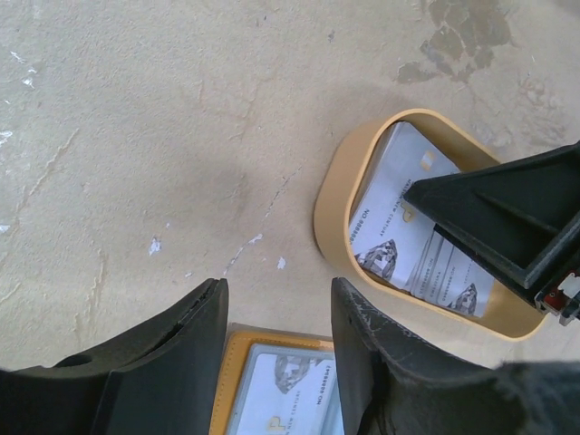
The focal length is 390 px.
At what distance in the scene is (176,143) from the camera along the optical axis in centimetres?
19.8

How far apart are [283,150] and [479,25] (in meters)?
0.182

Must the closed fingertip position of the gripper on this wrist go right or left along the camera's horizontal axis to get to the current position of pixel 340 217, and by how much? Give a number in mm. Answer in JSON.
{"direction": "right", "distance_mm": 31}

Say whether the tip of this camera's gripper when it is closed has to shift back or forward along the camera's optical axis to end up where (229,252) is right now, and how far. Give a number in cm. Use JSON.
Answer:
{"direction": "forward", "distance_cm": 6.6}

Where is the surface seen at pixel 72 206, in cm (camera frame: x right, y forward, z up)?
(-10.1, 18.1, 0.5)

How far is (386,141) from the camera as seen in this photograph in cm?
22.3

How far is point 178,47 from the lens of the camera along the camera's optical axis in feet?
0.639

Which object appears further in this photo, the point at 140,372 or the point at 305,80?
the point at 305,80

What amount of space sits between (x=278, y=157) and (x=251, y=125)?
23mm

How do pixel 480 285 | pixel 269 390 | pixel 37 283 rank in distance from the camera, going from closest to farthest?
pixel 37 283
pixel 269 390
pixel 480 285

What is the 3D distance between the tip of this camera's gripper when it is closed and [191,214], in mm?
78

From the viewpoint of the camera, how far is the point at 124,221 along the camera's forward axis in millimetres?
191

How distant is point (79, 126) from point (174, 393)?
145mm

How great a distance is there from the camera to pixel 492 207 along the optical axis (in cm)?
18.6

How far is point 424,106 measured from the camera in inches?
10.31

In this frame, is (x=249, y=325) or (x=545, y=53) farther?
(x=545, y=53)

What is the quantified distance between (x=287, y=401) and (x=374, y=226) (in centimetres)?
11.4

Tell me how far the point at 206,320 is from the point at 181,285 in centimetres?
10.1

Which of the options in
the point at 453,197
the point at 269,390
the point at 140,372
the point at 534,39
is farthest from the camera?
the point at 534,39

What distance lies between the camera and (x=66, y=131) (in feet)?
0.584

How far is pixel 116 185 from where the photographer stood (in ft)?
0.617

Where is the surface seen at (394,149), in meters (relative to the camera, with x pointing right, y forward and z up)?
(0.060, 0.224, 0.039)

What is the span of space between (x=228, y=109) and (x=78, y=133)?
2.87 inches

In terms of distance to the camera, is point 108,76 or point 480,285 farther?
point 480,285

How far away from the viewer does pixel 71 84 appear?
0.582 ft

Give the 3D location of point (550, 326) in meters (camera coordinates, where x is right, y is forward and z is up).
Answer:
(0.235, 0.341, -0.098)

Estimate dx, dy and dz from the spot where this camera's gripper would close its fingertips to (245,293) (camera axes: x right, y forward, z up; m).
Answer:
(-0.021, 0.072, -0.016)
